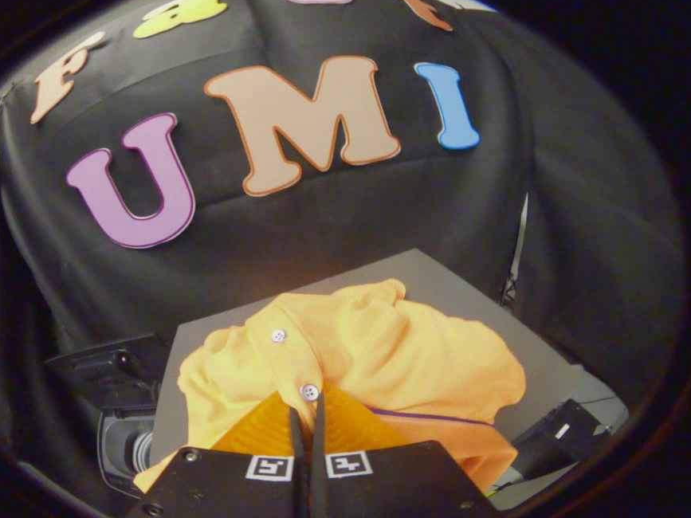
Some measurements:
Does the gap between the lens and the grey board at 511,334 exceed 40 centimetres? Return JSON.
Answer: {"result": false}
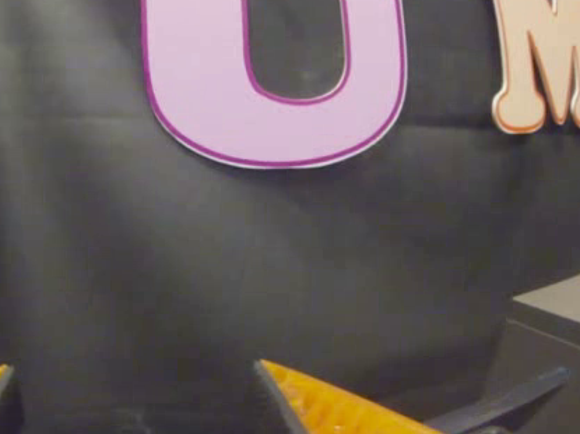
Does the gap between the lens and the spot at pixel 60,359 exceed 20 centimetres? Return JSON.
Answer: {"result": true}
